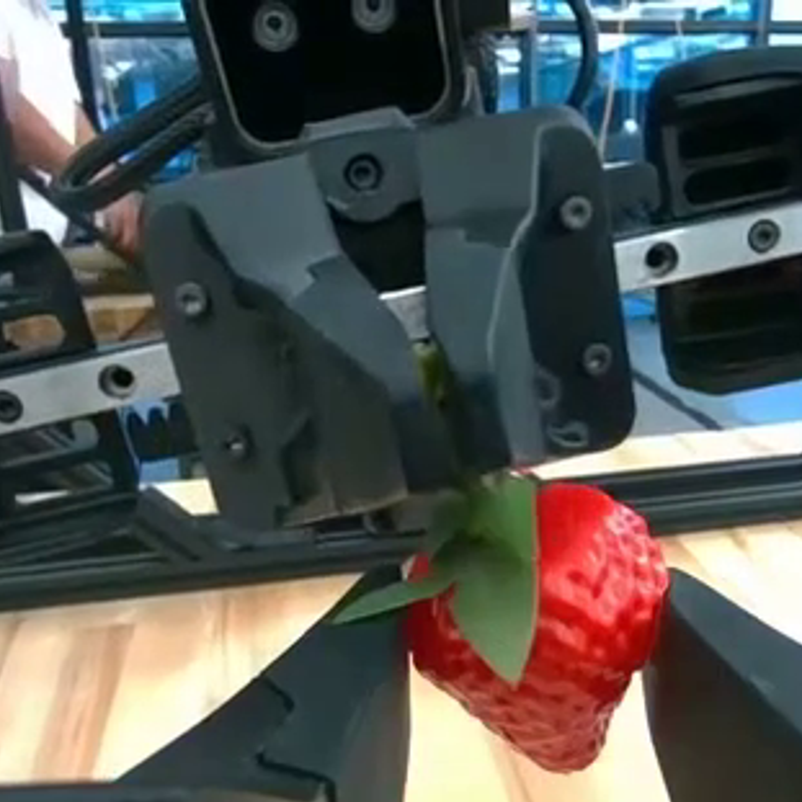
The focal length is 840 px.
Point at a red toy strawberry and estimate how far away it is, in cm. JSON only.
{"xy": [529, 594], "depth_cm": 8.4}
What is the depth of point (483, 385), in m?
0.077
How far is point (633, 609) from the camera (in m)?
0.091
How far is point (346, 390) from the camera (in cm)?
9.0
